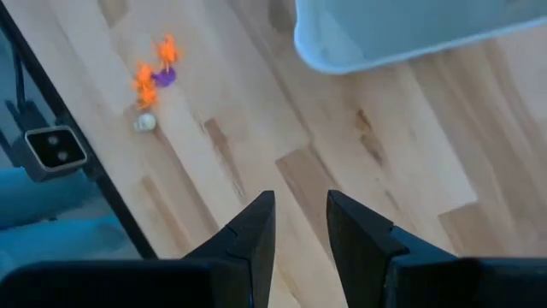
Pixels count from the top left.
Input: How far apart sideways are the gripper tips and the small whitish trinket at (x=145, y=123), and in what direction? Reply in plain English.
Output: The TCP must translate sideways to align with the small whitish trinket at (x=145, y=123), by 0.140 m left.
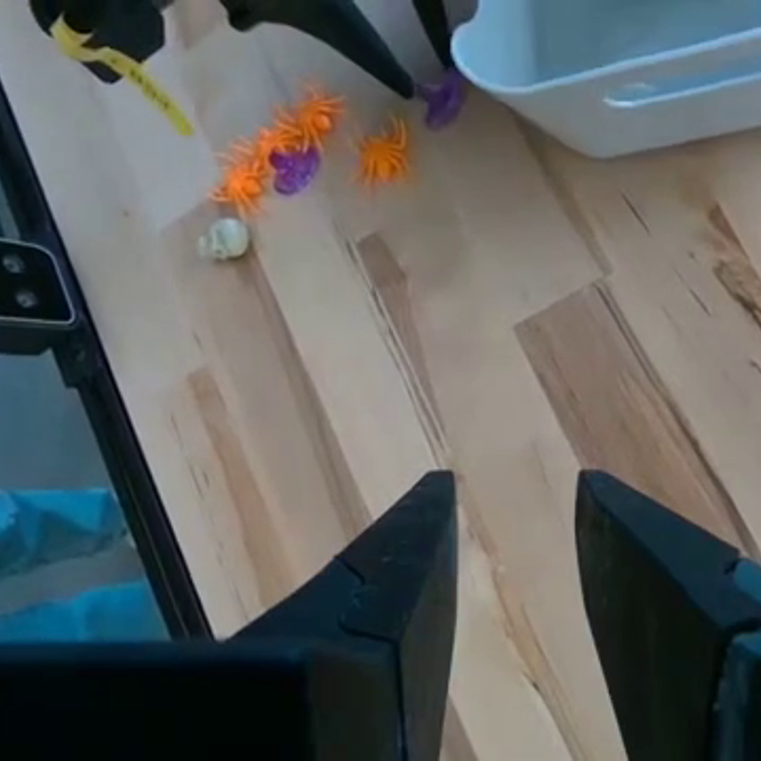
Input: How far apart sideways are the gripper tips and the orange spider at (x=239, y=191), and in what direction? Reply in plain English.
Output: The TCP must translate sideways to align with the orange spider at (x=239, y=191), by 0.109 m left.
